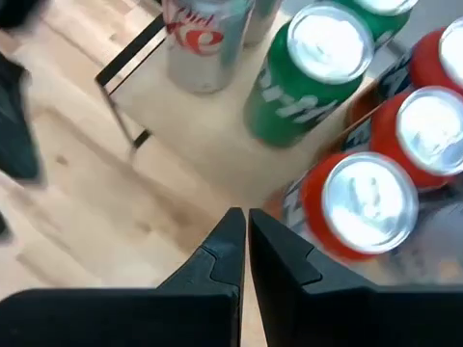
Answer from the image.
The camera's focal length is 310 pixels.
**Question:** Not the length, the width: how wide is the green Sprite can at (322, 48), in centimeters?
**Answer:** 5.9

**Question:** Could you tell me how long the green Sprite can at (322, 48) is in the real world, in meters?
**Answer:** 0.123

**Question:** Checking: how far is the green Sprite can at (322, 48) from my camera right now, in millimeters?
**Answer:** 189

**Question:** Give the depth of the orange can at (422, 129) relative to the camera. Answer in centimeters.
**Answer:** 18.5

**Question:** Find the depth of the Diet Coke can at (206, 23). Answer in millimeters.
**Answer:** 205

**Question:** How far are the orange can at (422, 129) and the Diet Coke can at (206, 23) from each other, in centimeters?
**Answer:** 15.0

